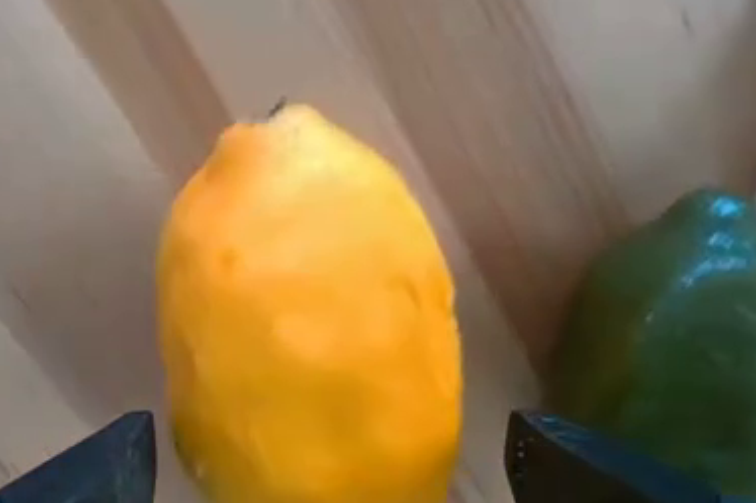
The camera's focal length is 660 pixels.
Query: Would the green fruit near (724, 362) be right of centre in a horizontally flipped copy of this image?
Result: no
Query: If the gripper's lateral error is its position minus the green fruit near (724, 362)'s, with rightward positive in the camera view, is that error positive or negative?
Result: negative
